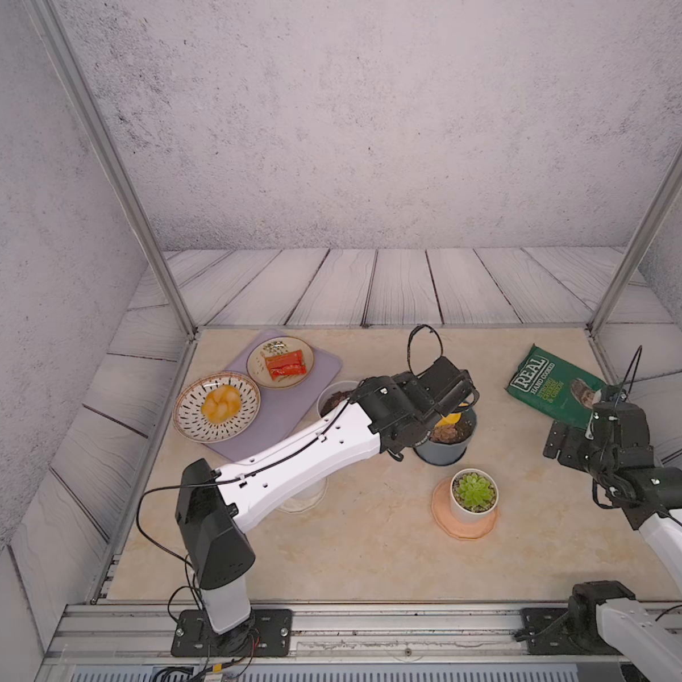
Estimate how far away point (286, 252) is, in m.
1.091
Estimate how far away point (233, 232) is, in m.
1.043
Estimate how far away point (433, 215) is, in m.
1.011
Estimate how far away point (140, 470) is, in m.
1.004
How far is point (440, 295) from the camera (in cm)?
118.7
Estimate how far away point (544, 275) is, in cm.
114.0
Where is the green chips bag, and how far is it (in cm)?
(558, 389), 105.1 cm
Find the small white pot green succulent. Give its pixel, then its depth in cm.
(474, 491), 79.9 cm
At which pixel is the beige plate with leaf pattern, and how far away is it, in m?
(260, 374), 1.117 m
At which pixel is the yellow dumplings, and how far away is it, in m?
(220, 403), 1.021 m
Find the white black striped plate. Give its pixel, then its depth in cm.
(191, 421), 102.0 cm
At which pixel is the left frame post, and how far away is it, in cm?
(176, 298), 116.4 cm
